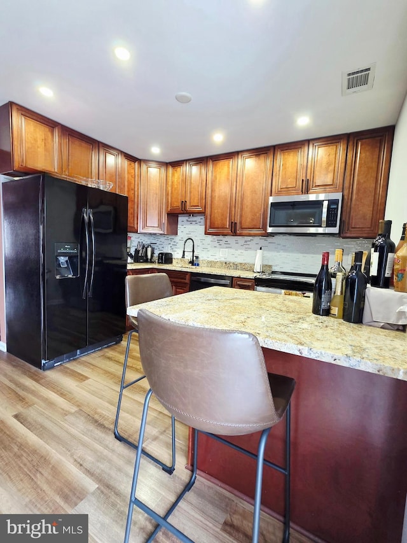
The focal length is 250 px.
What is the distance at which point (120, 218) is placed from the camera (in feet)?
9.43

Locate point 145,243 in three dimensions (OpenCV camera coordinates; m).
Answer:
(-0.98, -0.48, 4.25)

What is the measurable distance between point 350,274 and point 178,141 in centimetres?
270

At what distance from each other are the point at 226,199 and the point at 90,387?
8.60ft

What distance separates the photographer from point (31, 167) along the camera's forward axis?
7.88 ft

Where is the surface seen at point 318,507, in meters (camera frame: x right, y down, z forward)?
(0.47, 0.96, 1.02)

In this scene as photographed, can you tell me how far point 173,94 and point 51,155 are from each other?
143cm

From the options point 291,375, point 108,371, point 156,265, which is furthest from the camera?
point 156,265

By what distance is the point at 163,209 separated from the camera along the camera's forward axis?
3.86 meters

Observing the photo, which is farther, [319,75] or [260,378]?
[319,75]

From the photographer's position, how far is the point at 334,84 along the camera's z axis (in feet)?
6.11

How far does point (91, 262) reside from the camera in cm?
252

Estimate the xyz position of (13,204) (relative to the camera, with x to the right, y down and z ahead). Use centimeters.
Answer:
(-184, -65, 241)

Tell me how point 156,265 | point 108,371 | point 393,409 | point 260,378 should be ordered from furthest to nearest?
point 156,265, point 108,371, point 393,409, point 260,378

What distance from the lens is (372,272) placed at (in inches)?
39.4

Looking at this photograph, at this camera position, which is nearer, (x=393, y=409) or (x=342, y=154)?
(x=393, y=409)

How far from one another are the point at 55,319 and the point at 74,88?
1.97m

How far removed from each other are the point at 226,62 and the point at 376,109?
1420mm

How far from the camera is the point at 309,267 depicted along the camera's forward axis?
3133mm

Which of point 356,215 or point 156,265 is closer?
point 356,215

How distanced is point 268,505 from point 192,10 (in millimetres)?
2470

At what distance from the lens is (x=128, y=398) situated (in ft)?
6.45

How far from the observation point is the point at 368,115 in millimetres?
2254
